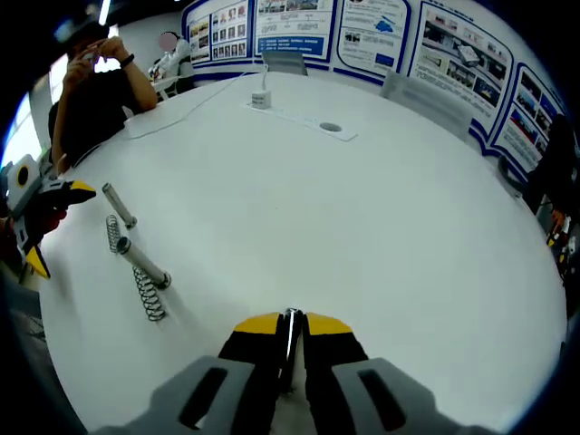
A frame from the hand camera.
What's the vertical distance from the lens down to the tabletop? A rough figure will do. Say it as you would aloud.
Thirteen centimetres.
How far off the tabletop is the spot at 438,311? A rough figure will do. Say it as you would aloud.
Zero centimetres.
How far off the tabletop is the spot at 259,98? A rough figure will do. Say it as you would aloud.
Three centimetres.
